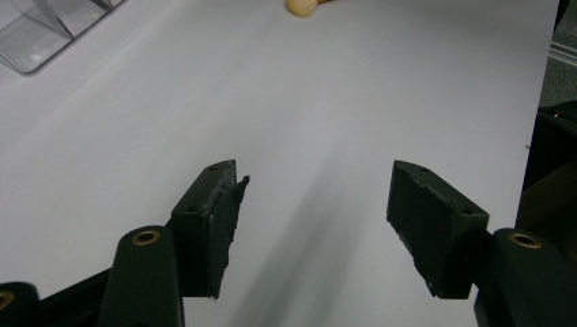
Along the viewing direction, how far away is point column 256, row 239, in cm? Number only.
16.7
Along the viewing direction, how far away is point column 30, row 27, in cm? Number only.
23.1
Along the viewing direction, how far away is point column 162, row 15, in cm? Number only.
24.3
Along the viewing direction, how far away is point column 112, row 229, in cm? Number only.
16.7
